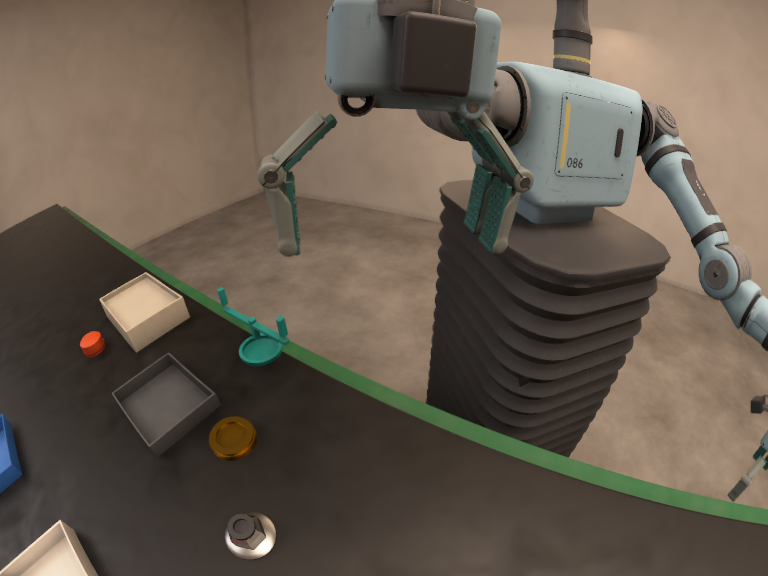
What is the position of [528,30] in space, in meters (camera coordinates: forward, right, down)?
(1.933, 1.061, -1.891)

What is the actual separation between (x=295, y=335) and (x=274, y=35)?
337.2cm

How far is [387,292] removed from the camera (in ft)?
7.16

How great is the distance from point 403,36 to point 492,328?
0.47 m

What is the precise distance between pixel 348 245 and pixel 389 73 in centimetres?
266.8

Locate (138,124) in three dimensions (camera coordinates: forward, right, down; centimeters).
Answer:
(260.0, -242.4, -161.4)

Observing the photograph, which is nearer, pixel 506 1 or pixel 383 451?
pixel 383 451

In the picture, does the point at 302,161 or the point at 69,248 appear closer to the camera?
the point at 69,248

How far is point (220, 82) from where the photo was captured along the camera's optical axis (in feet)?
10.54

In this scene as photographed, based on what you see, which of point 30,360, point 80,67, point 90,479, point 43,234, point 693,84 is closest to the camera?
point 90,479

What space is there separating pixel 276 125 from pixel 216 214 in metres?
1.25

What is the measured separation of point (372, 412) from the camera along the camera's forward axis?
39.3 cm

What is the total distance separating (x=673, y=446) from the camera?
1059 millimetres

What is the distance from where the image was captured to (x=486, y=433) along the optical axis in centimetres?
41.3

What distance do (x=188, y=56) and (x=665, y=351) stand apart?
482.6cm

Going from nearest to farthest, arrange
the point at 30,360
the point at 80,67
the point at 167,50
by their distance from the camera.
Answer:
the point at 30,360
the point at 80,67
the point at 167,50

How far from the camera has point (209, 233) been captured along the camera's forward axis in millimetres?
3162

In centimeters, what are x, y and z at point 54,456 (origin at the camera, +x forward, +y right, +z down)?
(28.1, -44.3, 22.7)

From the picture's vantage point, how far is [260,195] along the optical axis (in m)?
4.17

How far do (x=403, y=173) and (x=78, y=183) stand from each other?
3122 millimetres

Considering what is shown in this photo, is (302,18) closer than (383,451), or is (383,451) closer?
(383,451)

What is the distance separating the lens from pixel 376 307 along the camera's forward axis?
2046 mm

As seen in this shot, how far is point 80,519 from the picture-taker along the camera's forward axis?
0.735 ft
